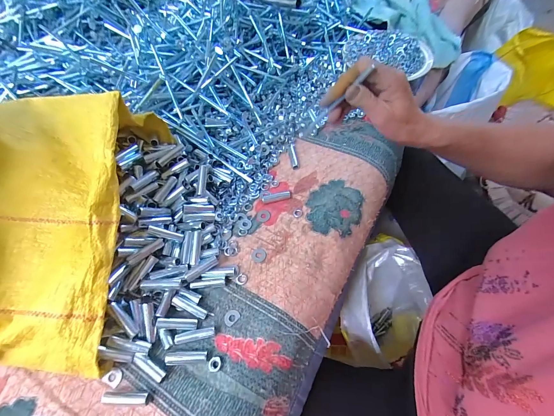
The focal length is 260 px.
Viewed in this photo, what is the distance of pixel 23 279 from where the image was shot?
26.8 centimetres

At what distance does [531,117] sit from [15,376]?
1.172 meters

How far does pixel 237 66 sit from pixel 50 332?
441 millimetres

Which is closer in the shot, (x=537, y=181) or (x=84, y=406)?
(x=84, y=406)

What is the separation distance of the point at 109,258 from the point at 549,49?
4.019ft

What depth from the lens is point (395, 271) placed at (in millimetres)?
703

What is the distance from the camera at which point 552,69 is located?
2.578 feet

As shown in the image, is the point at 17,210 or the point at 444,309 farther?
the point at 444,309

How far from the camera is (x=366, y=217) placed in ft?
1.277

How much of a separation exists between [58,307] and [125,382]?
10.3 centimetres

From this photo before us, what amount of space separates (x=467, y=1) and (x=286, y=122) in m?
0.720

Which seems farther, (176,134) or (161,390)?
(176,134)

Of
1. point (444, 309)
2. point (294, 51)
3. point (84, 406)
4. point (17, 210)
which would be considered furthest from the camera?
point (294, 51)

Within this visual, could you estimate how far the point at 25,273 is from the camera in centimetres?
27.0

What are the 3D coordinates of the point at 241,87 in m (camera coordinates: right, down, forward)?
(-0.060, -0.203, 0.435)

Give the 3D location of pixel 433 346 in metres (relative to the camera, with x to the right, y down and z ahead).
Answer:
(0.190, 0.167, 0.311)

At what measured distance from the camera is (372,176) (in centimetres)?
40.6

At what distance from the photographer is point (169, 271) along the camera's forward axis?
0.309 metres

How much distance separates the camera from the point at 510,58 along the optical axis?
791mm

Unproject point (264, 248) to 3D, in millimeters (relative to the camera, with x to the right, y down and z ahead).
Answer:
(-18, 56, 348)

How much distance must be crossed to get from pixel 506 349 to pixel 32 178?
0.499 meters

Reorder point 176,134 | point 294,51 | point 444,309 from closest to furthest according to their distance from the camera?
1. point 444,309
2. point 176,134
3. point 294,51

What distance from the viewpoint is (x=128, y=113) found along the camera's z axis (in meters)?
0.318
